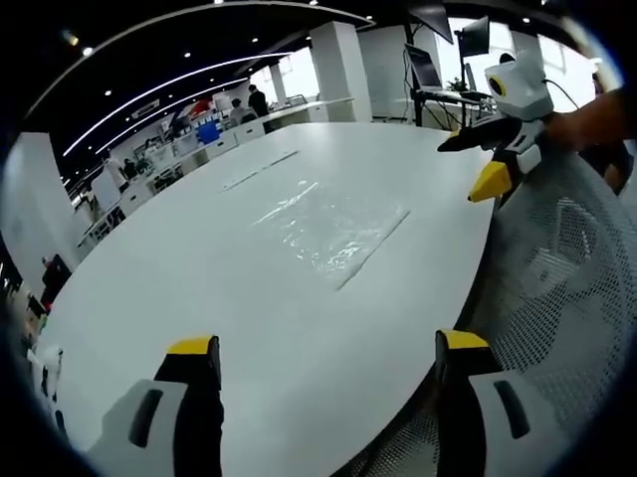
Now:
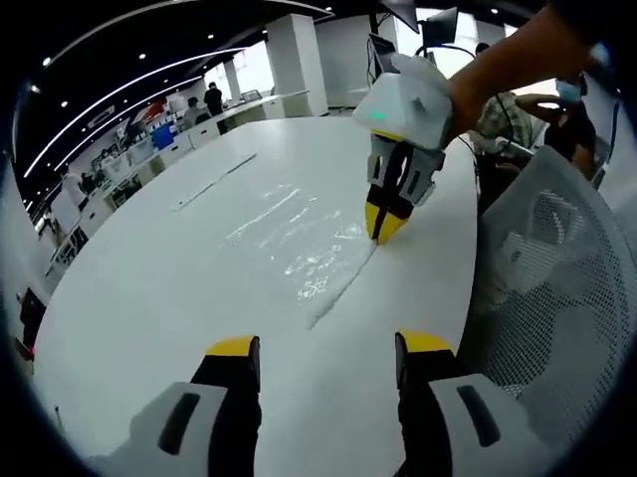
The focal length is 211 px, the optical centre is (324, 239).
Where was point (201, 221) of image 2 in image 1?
[241, 205]
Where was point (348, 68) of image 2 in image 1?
[392, 77]
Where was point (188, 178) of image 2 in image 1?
[232, 170]
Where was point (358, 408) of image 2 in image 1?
[348, 370]
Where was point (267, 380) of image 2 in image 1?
[273, 333]
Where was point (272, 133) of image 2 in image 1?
[314, 135]
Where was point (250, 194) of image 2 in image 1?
[287, 186]
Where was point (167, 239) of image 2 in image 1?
[208, 218]
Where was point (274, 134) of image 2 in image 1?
[316, 135]
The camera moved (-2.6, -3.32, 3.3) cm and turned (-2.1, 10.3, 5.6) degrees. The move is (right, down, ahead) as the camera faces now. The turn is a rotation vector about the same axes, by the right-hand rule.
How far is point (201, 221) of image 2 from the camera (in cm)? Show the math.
In image 1: (241, 205)
Lens distortion: too large to triangulate
Depth by eye ≈ 36.2 cm
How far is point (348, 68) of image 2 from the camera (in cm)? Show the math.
In image 1: (392, 77)
Lens distortion: too large to triangulate
Depth by eye ≈ 333.2 cm
